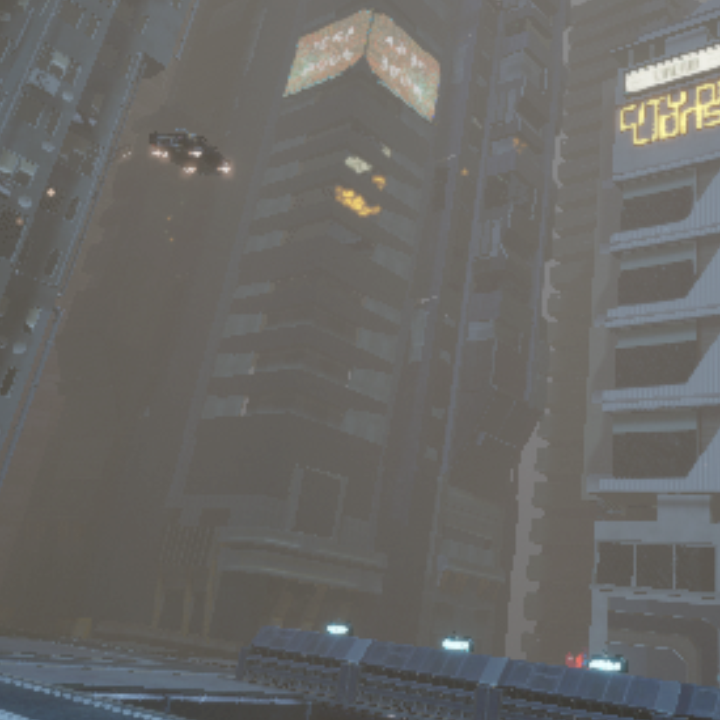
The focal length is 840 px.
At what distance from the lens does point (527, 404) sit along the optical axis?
60.4m

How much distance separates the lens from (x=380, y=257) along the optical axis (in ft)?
197

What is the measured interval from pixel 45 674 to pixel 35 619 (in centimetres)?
3011

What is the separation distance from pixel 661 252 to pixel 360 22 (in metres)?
29.3

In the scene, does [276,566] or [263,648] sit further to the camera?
[276,566]

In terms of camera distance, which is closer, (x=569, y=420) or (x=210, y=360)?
(x=210, y=360)

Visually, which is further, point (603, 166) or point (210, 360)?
point (603, 166)

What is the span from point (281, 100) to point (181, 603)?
119 feet

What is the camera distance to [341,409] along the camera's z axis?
57.2 m

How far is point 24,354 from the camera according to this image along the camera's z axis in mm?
42397

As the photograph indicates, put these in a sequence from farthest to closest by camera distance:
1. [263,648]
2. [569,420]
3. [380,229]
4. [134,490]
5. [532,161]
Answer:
[569,420] > [532,161] > [380,229] > [134,490] > [263,648]

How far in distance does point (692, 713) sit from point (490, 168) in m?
47.7

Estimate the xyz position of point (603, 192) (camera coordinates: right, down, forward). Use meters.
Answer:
(20.12, -13.91, 65.89)

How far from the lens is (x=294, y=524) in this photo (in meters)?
52.2

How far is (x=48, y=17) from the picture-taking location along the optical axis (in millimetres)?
41960

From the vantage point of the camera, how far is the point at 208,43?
69982 mm

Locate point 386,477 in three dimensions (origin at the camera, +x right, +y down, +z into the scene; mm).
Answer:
(2059, 7331, 58097)

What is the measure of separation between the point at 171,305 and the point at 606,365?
103 ft

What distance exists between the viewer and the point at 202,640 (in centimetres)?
5120

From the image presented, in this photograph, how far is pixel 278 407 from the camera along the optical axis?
2160 inches

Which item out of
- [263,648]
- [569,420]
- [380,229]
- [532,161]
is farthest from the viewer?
[569,420]

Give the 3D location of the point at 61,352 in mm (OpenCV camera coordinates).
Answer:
(-20177, -1191, 61988)

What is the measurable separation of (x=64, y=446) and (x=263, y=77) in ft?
100
